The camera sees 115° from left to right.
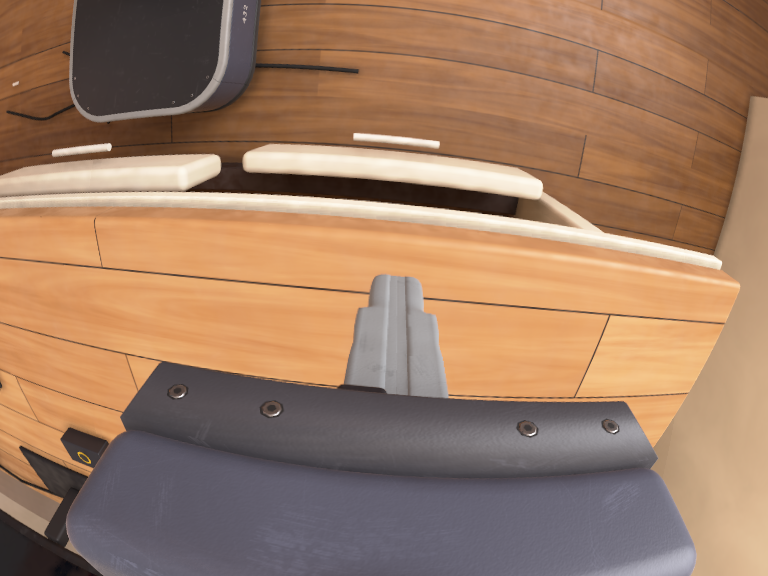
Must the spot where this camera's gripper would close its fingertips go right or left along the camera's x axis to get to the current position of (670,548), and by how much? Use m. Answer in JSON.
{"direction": "right", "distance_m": 0.044}

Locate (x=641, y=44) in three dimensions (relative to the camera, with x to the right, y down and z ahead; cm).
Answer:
(75.7, -71.6, 78.4)

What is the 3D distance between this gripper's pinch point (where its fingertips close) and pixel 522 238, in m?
0.25

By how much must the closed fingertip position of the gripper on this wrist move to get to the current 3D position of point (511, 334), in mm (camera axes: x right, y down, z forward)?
(127, 44, 214)

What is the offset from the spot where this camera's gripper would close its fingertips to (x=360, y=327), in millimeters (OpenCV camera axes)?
(-12, 9, -43)

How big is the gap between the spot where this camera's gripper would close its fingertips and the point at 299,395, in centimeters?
9.5

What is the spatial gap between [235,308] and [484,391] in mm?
285

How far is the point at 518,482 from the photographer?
57mm

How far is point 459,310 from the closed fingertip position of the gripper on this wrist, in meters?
0.21

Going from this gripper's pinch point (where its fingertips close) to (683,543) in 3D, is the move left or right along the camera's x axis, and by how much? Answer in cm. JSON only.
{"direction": "right", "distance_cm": 4.7}

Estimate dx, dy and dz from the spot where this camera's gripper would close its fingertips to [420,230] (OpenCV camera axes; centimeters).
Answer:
(2.9, -5.7, 18.8)

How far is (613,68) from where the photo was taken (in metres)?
0.83

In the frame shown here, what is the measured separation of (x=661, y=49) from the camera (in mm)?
780

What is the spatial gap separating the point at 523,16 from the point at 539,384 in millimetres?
935

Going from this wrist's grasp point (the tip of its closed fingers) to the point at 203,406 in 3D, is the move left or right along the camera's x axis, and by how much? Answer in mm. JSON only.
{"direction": "left", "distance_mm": 40}

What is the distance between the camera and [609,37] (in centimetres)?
79.0

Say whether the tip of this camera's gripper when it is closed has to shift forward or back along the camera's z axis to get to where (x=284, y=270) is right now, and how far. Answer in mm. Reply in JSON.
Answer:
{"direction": "forward", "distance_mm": 187}

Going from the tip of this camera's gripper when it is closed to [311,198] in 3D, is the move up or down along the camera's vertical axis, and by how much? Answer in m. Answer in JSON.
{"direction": "up", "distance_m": 0.096}

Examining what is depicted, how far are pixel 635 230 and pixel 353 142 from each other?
3.030ft

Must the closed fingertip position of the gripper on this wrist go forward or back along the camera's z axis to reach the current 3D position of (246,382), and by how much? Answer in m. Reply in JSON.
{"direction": "back", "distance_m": 0.089}
